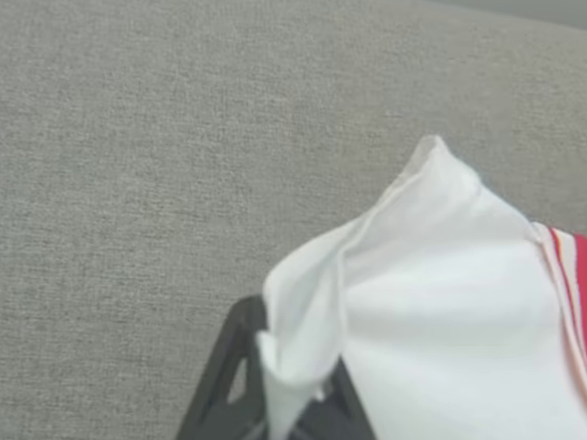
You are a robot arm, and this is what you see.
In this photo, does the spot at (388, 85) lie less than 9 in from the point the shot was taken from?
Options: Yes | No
No

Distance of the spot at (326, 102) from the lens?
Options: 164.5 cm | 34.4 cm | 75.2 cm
34.4 cm

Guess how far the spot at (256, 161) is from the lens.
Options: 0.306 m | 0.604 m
0.306 m

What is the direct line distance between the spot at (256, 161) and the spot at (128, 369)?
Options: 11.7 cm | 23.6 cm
11.7 cm

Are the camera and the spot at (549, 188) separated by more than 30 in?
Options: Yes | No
No

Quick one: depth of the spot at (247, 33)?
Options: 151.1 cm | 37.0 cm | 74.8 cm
37.0 cm

